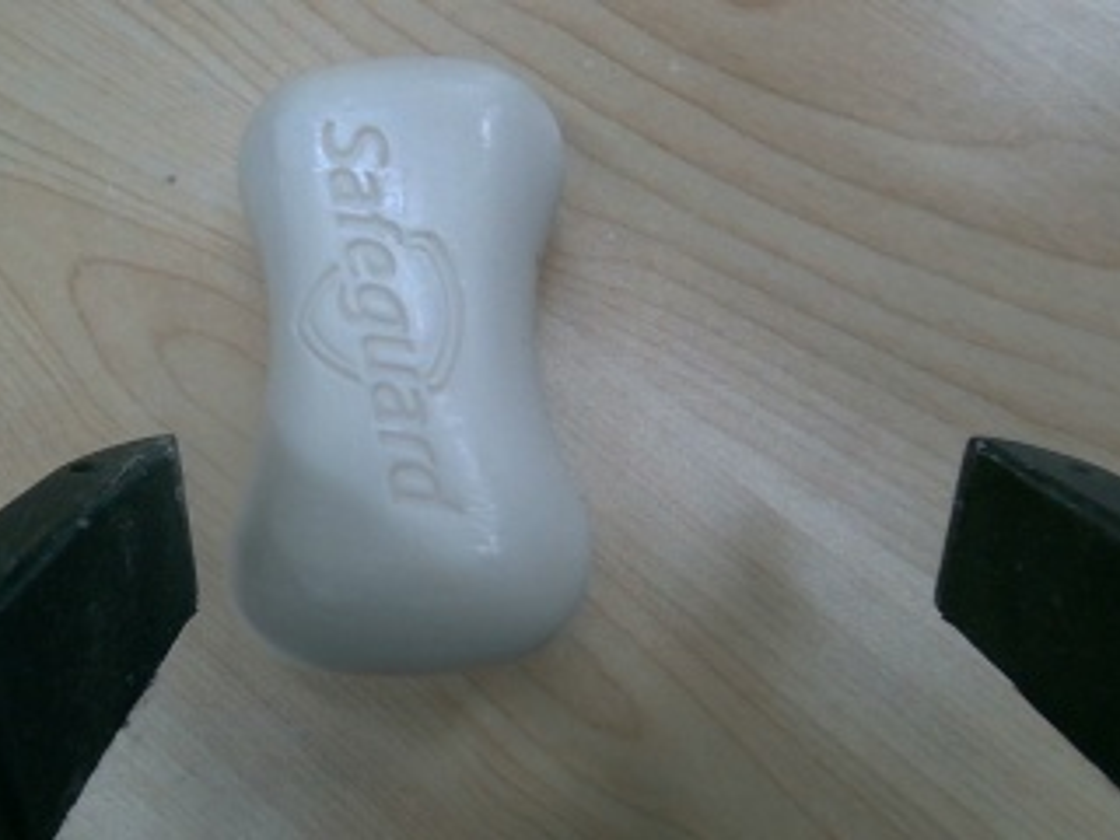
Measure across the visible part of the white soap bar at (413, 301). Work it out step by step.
Physical span ~ 8.7 cm
Opposite edges: (413, 61), (413, 670)
Span in the image = 670 - 61 = 609 px
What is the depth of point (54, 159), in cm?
14.2
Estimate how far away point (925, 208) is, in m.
0.136
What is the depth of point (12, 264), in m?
0.138
